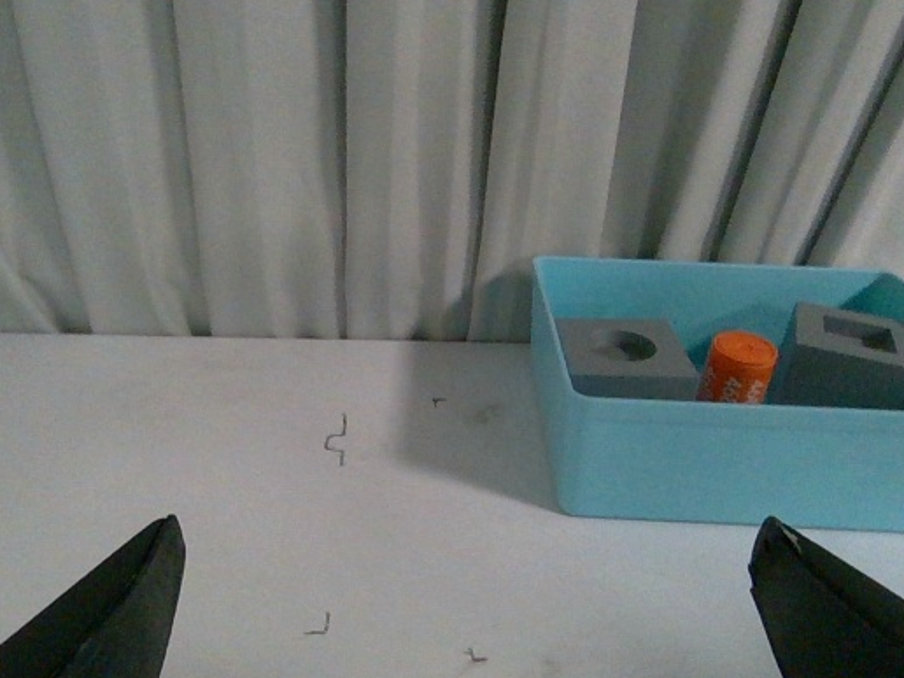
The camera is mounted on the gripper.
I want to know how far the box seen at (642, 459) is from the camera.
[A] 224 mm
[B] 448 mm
B

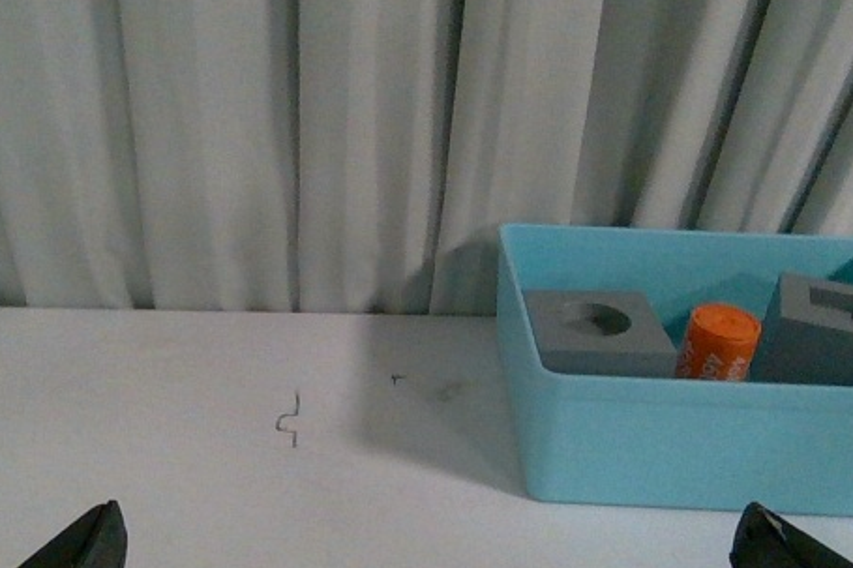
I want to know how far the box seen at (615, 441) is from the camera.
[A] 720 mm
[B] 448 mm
B

